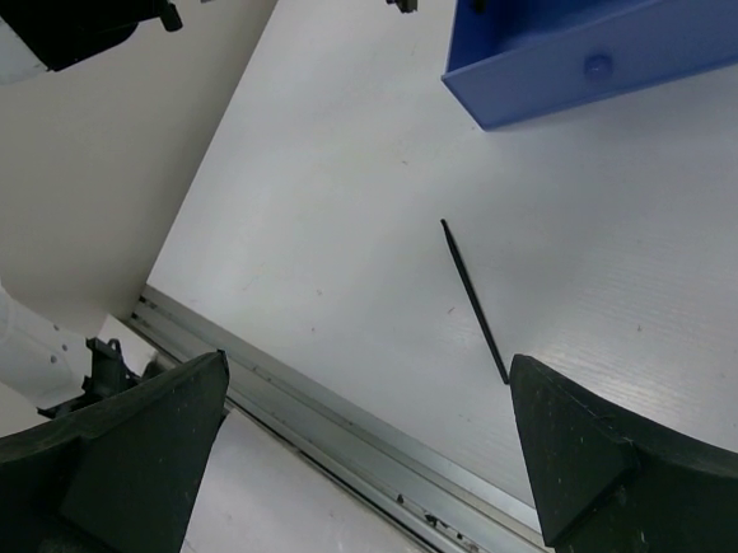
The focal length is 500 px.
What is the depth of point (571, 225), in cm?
37.6
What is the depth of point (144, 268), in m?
0.82
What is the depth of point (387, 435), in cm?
42.4
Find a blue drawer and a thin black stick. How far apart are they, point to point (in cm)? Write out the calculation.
Blue drawer: at (528, 57), depth ≈ 36.6 cm
Thin black stick: at (448, 235), depth ≈ 44.1 cm
Difference in the image plane ≈ 13.2 cm
Depth difference = 44.1 − 36.6 = 7.5 cm
Straight-line distance = √(difference in the image plane² + depth difference²) = √(13.2² + 7.5²) = 15.2 cm
